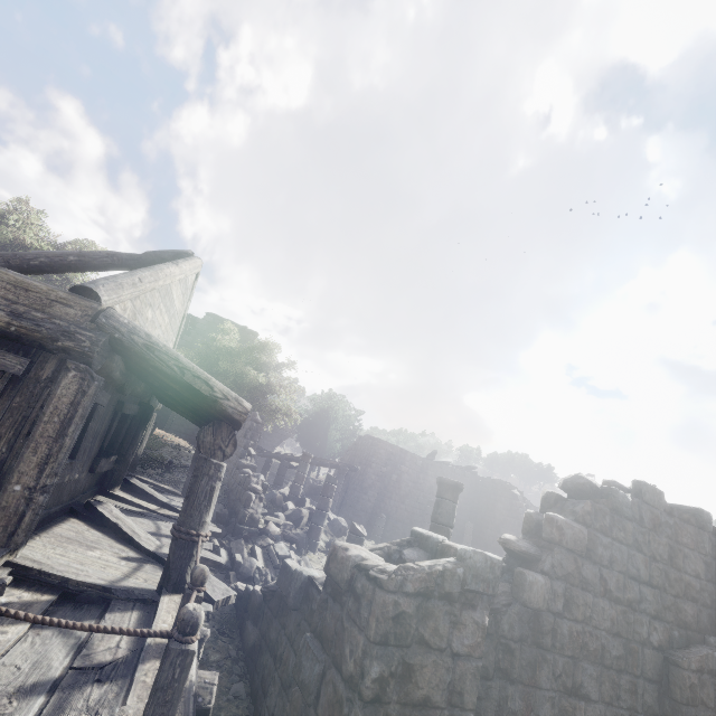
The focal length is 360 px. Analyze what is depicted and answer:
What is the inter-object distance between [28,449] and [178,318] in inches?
260

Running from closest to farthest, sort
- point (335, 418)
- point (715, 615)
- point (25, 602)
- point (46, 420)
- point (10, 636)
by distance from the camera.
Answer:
1. point (10, 636)
2. point (25, 602)
3. point (46, 420)
4. point (715, 615)
5. point (335, 418)

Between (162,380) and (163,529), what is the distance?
4043mm

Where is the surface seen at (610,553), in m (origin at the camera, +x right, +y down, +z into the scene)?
(3.81, 2.95, 5.41)

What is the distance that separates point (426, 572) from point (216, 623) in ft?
19.4

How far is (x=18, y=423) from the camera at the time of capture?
4297 millimetres

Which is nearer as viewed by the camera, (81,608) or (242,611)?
(81,608)

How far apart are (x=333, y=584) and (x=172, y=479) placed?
11958mm

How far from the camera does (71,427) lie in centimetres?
447

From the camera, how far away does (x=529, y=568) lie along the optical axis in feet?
16.1

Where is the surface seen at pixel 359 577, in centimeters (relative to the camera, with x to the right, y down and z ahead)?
(2, 239, 390)

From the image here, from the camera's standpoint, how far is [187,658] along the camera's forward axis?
8.57 ft

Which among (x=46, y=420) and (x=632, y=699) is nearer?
(x=46, y=420)

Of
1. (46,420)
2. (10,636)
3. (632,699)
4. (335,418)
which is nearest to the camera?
(10,636)

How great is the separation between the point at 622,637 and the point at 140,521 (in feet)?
28.5

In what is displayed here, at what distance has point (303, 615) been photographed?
5.28 m

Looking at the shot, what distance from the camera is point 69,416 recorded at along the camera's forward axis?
4453 mm

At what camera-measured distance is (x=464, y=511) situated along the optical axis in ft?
92.3

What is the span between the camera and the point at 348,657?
138 inches

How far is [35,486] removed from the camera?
164 inches

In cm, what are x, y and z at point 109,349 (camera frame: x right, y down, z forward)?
(-355, -12, 511)

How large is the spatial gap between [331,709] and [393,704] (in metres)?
0.62
